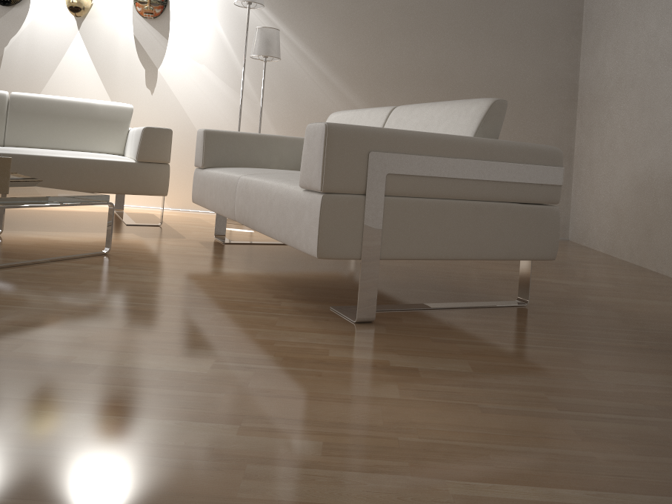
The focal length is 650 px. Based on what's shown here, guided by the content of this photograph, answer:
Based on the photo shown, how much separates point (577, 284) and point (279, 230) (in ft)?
4.87

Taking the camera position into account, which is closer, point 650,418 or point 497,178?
point 650,418

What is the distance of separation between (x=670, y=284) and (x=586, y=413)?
2051mm

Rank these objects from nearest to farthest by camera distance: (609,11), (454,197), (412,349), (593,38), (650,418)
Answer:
(650,418), (412,349), (454,197), (609,11), (593,38)

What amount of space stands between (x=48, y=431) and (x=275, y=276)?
1.50m

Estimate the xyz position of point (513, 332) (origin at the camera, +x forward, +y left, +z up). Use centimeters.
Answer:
(199, -53, -23)

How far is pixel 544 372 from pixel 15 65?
4631mm

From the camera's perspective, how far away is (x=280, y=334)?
178cm

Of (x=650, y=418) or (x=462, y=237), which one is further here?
(x=462, y=237)

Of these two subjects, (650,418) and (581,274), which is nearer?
(650,418)

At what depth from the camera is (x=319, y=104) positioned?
4.79m

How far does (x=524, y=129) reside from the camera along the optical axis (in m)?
4.78

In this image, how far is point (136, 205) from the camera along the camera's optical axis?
493cm

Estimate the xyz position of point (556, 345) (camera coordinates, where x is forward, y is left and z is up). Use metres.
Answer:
(1.88, -0.62, -0.26)

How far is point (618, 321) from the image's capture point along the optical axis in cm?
224

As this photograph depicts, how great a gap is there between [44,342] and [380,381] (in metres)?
0.78

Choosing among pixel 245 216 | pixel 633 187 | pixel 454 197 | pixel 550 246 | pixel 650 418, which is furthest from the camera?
pixel 633 187

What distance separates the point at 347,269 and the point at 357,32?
251 cm

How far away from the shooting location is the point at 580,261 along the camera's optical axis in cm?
372

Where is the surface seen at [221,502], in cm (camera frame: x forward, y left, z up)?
(95, 15, -33)

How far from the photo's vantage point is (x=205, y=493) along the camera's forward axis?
0.97 meters

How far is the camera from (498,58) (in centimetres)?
471

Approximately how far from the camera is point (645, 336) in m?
2.06
